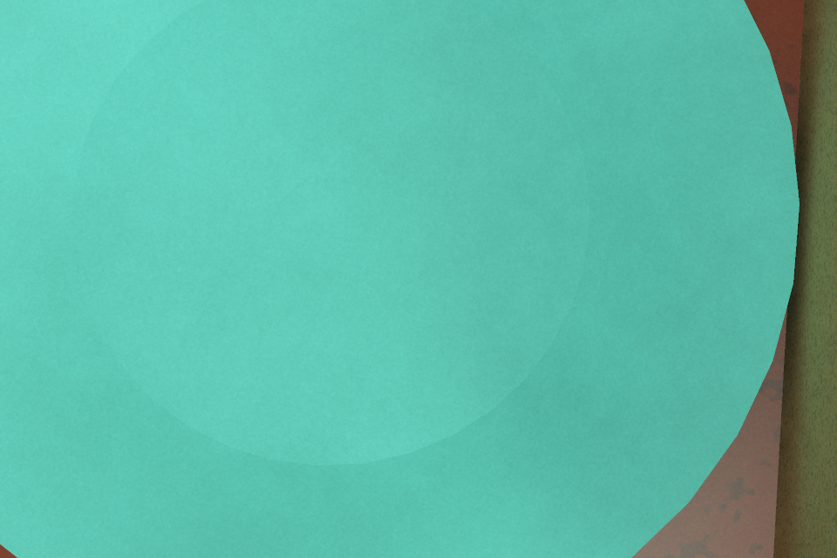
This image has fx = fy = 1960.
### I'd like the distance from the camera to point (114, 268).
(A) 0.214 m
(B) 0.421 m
(B)

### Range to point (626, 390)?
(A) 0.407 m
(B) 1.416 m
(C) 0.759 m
(A)

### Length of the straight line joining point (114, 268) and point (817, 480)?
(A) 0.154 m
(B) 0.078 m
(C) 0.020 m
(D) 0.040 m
(A)

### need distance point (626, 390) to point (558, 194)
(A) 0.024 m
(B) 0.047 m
(B)

